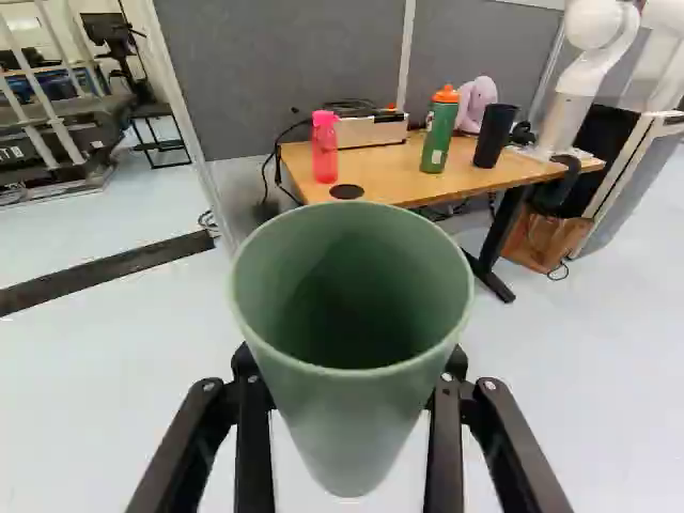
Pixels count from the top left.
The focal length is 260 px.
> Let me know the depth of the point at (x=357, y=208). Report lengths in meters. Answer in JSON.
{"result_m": 0.111}
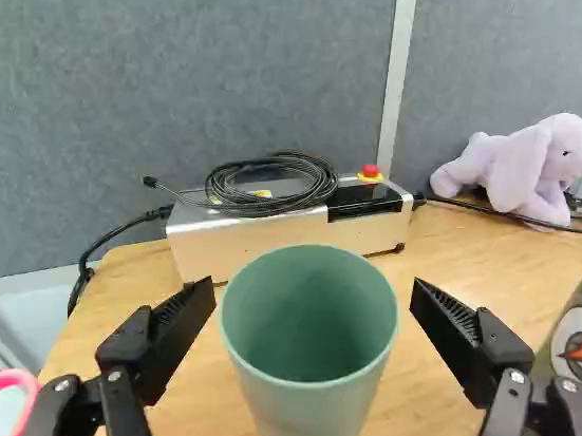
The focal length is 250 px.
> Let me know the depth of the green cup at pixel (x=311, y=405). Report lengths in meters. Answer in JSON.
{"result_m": 0.095}
